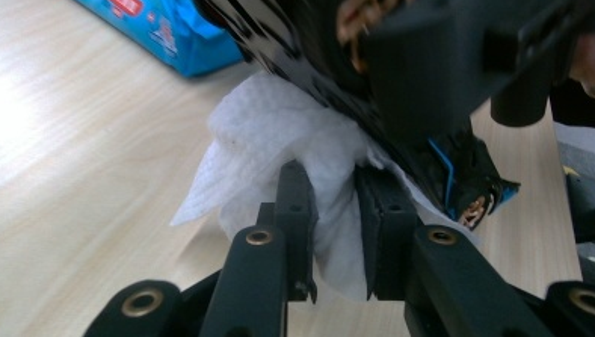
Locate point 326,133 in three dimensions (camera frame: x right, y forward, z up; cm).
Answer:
(0.8, 9.1, 1.0)

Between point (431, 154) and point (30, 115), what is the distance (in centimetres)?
22.4

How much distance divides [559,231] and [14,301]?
10.95 inches

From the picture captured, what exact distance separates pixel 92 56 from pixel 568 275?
0.34 m

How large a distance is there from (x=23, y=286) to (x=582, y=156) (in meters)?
1.74

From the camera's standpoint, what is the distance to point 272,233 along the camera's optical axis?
6.8 centimetres

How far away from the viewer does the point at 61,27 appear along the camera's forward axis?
260 millimetres

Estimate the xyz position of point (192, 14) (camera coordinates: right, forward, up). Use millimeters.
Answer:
(-69, 212, 101)

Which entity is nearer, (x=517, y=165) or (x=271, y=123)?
(x=271, y=123)

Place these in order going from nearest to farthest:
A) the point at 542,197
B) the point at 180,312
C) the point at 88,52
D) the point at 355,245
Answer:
the point at 180,312 < the point at 355,245 < the point at 542,197 < the point at 88,52

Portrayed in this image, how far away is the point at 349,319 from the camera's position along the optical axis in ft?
0.47

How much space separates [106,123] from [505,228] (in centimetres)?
24.7

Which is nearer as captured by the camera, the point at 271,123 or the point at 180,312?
the point at 180,312

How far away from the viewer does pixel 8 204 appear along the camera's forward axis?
15.6 cm

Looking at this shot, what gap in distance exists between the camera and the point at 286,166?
93 millimetres

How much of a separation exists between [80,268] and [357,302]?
0.12m

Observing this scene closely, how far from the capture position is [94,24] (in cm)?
26.9

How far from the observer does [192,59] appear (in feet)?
0.72

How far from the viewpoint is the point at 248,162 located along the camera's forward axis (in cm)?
10.1

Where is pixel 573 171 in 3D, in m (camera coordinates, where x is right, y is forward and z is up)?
(1.055, 1.235, -0.012)

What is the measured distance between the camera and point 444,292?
5.5 cm

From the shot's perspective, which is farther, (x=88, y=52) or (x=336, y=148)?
(x=88, y=52)

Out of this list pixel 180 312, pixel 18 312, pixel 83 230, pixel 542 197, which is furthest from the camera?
pixel 542 197
